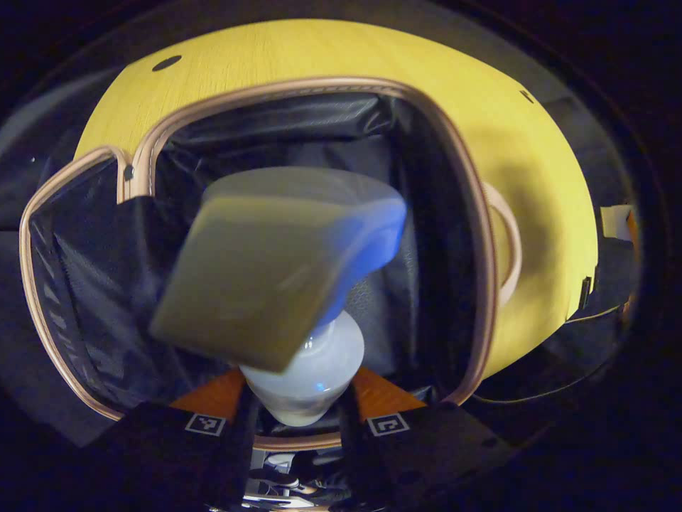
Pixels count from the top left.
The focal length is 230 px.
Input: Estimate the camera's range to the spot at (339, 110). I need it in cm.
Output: Roughly 14.6 centimeters.
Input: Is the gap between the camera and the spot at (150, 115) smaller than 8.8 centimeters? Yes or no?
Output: No
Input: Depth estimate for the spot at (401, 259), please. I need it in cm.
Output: The camera is 19.8 centimeters from the spot at (401, 259).
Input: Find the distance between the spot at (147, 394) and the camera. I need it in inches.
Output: The camera is 4.4 inches from the spot at (147, 394).
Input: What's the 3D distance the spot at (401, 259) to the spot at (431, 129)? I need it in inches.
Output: Around 5.0 inches.
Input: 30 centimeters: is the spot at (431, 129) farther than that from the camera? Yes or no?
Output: No
